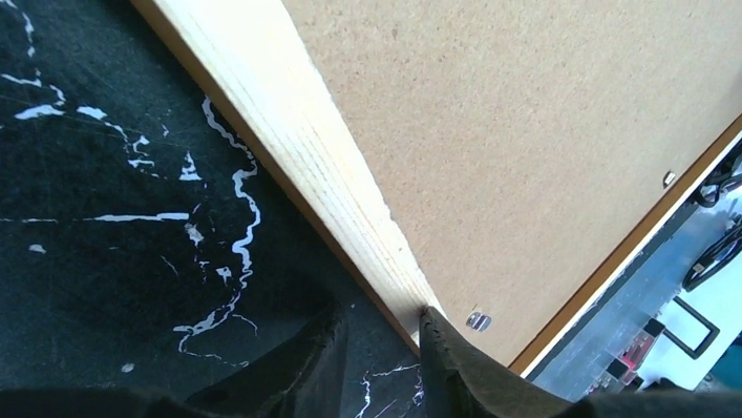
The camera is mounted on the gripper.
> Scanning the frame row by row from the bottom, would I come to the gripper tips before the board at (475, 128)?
Yes.
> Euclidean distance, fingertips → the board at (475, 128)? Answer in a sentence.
The gap from the gripper tips to the board at (475, 128) is around 64 millimetres.
